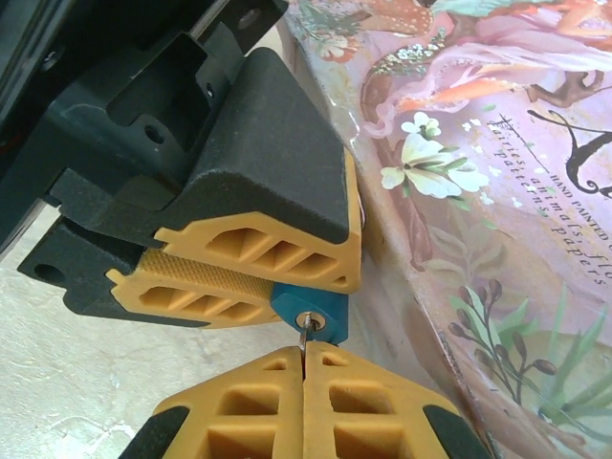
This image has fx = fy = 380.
**What is the Euclidean distance between the spot at (x=476, y=79) and the spot at (x=273, y=83), in mm? Digits only.**
91

**Could you work out the distance between the spot at (x=120, y=272) and the spot at (x=338, y=274), in mm? Digits only.**
50

**Is the camera more than 59 mm away from the spot at (x=322, y=201)? Answer yes or no.**
yes

**What distance is there between the spot at (x=518, y=87) and the spot at (x=322, y=201), in mm? Digits only.**
105

**hey which is further back, the spot at (x=273, y=83) or the spot at (x=404, y=106)**
spot at (x=404, y=106)

**How much larger is the depth of the spot at (x=476, y=79) than that of the spot at (x=338, y=274), in mm? Digits only.**
43

